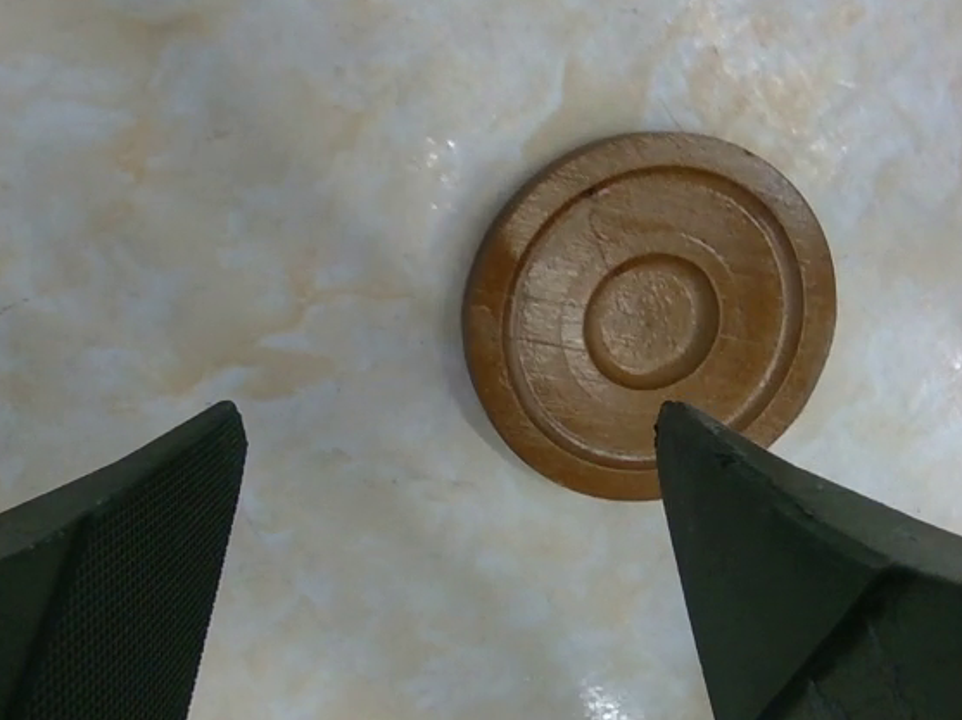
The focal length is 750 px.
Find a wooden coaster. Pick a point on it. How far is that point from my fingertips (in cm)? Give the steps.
Where the fingertips would meet: at (449, 423), depth ≈ 14.9 cm
Wooden coaster: at (648, 301), depth ≈ 21.9 cm
Ahead = object depth − fingertip depth = 21.9 − 14.9 = 7.0 cm
Right of the fingertips ≈ 5.8 cm
Down from the fingertips ≈ -2.7 cm
Straight-line distance = √(ahead² + right² + down²) = √(7.0² + 5.8² + (-2.7)²) = 9.5 cm
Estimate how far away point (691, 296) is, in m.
0.220
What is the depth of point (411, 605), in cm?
24.1
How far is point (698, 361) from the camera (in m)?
0.224
